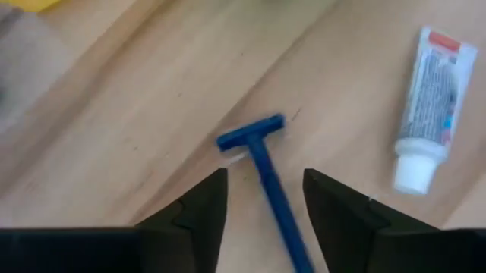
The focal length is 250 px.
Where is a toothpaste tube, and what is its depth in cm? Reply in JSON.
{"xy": [425, 106], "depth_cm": 13.8}
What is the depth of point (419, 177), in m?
0.13
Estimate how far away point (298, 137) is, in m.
0.15
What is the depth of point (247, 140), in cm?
13.5
